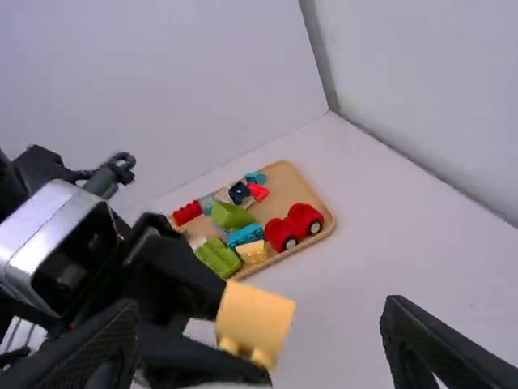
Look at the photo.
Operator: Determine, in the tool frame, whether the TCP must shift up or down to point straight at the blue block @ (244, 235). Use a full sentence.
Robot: In the tool frame, the vertical direction toward the blue block @ (244, 235) is down.
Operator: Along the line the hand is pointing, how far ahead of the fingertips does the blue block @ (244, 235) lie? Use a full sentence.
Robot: The remaining forward travel before the fingers are even with the blue block @ (244, 235) is 0.380 metres.
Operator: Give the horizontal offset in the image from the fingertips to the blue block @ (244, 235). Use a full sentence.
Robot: For the fingers to line up with the blue block @ (244, 235), the hand should shift 0.028 metres left.
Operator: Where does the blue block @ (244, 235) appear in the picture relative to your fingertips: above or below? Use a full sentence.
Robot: The blue block @ (244, 235) appears above the fingertips in the picture.
